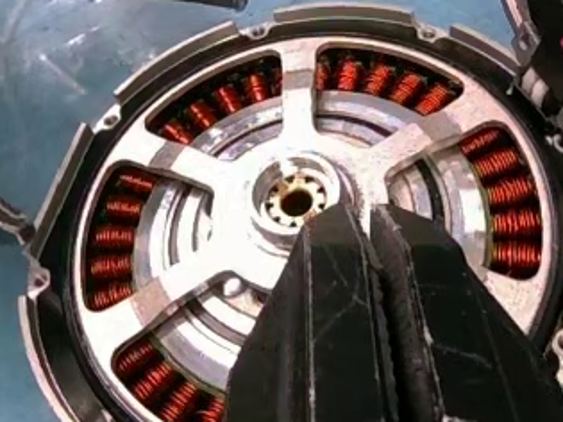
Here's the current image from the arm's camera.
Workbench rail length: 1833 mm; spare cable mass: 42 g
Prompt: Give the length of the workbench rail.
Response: 1833 mm

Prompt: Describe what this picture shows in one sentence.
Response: A black gripper reaches over a round metal motor-like part with copper-coloured coils showing through the openings in its spoked frame, on a blue surface.

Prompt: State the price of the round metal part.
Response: The photo can't tell me its price.

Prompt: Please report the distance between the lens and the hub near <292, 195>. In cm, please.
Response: approx. 11.9 cm

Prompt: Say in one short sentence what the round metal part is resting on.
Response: The round metal part is on a blue surface.

